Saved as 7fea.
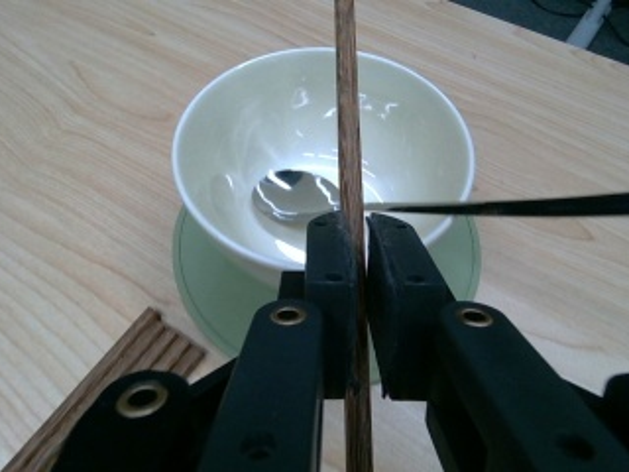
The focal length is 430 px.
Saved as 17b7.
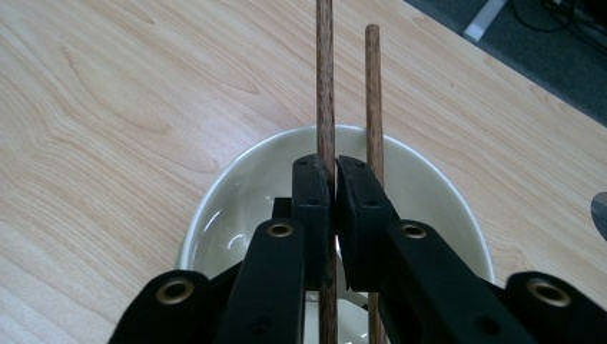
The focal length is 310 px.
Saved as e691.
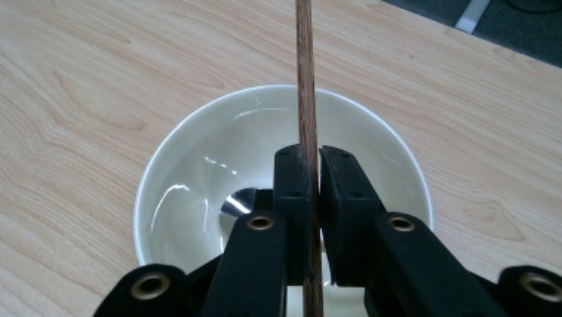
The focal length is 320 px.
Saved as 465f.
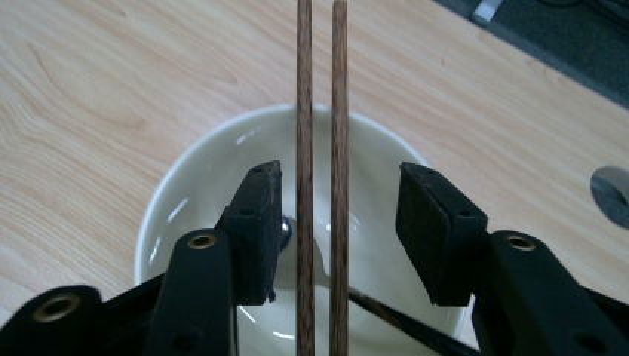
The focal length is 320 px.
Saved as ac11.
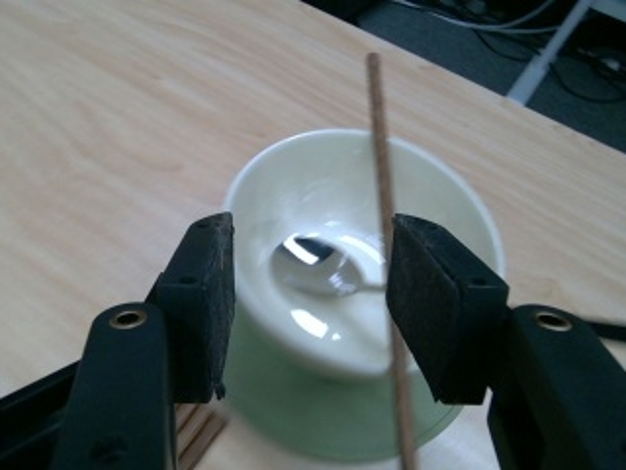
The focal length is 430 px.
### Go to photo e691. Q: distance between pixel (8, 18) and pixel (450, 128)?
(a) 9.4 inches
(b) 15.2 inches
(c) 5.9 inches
(b)

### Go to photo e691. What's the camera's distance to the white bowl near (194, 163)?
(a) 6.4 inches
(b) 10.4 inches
(a)

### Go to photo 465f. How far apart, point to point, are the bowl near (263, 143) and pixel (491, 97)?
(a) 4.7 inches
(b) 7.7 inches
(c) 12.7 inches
(b)

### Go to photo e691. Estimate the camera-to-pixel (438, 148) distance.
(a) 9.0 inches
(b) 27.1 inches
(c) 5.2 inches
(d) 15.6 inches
(a)

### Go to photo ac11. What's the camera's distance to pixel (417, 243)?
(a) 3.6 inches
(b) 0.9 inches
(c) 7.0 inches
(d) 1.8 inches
(a)

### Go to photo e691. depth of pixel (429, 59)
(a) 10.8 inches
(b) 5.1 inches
(a)

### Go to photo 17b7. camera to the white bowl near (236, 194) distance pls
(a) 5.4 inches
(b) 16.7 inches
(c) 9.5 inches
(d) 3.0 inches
(a)

